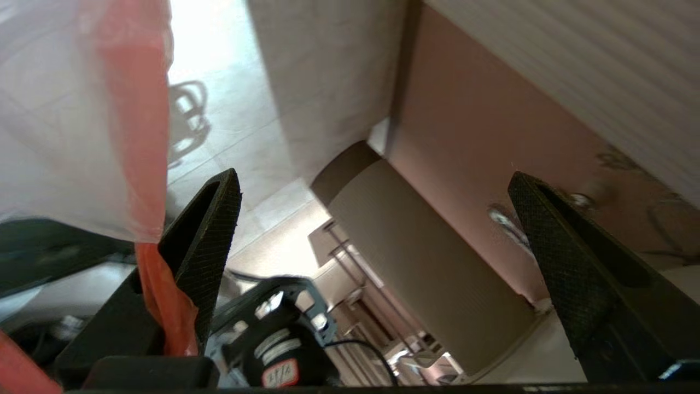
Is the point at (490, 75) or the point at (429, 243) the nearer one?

The point at (490, 75), it seems.

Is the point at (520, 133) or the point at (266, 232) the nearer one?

The point at (520, 133), it seems.

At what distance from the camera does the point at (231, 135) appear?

Somewhere near 77.9 cm.

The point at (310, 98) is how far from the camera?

Roughly 85.4 cm from the viewpoint.

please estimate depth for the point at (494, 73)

74.8 cm or so.

